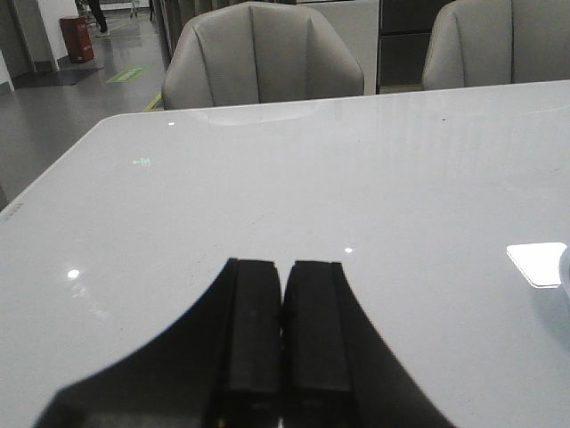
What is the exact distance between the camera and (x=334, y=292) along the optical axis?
10.0 centimetres

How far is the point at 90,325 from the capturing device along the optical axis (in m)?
0.355

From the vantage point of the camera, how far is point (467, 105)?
2.572 feet

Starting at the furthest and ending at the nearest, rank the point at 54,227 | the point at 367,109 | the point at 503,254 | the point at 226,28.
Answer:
the point at 226,28 > the point at 367,109 > the point at 54,227 > the point at 503,254

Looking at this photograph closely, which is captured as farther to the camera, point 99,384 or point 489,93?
point 489,93

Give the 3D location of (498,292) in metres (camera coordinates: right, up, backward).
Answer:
(0.170, -0.079, -0.352)

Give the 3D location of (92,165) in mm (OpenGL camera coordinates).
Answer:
(-292, 43, -663)

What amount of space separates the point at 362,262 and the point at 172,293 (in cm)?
17.2

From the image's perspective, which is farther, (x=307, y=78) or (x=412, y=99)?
(x=307, y=78)

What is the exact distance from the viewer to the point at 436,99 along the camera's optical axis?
0.835m

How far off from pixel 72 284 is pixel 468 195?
42.0 centimetres

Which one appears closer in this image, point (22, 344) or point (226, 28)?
point (22, 344)

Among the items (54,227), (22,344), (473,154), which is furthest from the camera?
(473,154)

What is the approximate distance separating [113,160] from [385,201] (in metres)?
0.423

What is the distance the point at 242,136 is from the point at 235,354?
667 mm

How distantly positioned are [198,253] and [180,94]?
2.210 feet

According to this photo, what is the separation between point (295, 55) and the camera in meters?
1.104

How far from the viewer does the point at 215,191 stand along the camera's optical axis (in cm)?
55.6

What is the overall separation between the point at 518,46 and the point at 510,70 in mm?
55

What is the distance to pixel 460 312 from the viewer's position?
335 mm

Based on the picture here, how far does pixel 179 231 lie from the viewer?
1.560 ft

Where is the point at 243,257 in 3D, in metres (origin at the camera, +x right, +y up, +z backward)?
(-0.040, -0.060, -0.418)

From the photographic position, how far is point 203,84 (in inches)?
42.15
